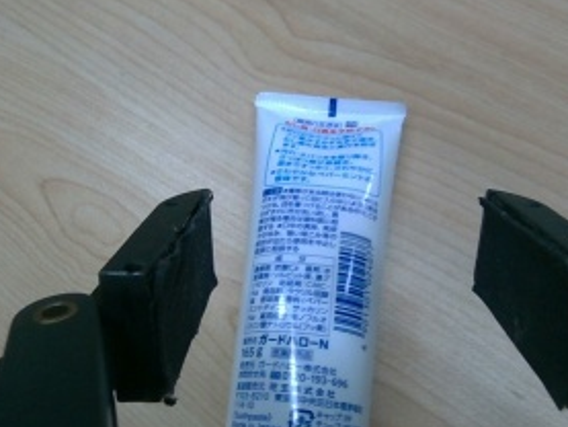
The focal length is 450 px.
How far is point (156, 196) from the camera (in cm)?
17.9
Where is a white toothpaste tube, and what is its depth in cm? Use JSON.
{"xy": [327, 138], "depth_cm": 17.3}
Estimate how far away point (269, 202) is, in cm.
15.2
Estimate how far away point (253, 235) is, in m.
0.151
